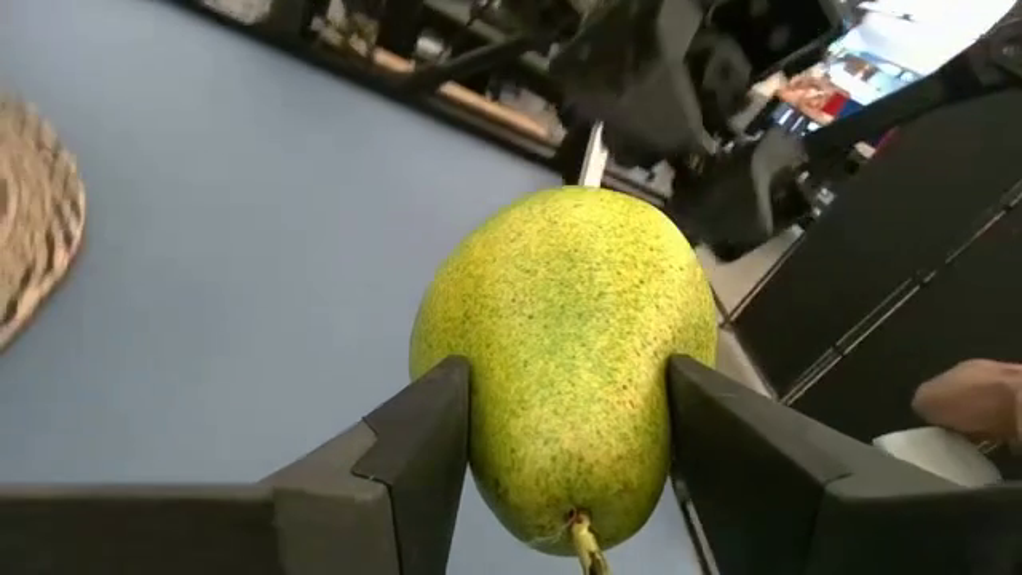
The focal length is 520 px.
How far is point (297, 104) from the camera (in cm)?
50.5
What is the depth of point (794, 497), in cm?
6.2
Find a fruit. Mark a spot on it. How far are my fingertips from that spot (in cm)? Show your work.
Where the fingertips would meet: at (563, 382), depth ≈ 11.0 cm
Fruit: at (569, 297), depth ≈ 9.9 cm
Forward = object depth − fingertip depth = 9.9 − 11.0 = -1.1 cm
Right of the fingertips ≈ 0.0 cm
Down from the fingertips ≈ -1.8 cm
Total distance = √(forward² + right² + down²) = √((-1.1)² + 0.0² + (-1.8)²) = 2.1 cm
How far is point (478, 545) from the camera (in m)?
0.246
